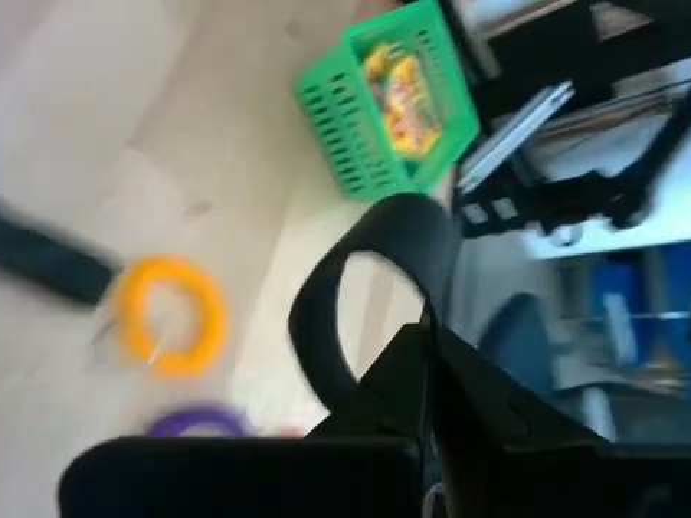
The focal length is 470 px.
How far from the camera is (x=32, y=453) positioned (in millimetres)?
166

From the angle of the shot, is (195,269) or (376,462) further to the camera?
(195,269)

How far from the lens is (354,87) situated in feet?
0.93

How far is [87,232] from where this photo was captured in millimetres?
191

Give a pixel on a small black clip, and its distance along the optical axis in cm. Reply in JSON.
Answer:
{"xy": [370, 281], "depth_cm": 34.1}

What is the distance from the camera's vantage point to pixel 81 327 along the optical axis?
18.4cm

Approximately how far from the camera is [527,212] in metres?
0.67

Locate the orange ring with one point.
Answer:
(172, 314)

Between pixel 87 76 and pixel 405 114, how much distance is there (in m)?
0.20

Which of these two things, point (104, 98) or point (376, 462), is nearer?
point (376, 462)

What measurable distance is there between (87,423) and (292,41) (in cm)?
24.7

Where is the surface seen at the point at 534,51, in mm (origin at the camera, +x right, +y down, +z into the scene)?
(209, -230, 501)

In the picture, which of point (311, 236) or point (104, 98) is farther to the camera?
point (311, 236)

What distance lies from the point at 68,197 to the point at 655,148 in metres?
0.63

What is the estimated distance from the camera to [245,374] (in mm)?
242

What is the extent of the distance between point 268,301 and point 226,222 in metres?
0.05

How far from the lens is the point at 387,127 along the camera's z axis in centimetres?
30.7

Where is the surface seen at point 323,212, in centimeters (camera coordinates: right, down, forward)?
(-1.4, -3.0, 30.8)

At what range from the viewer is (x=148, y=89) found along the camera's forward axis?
221 mm
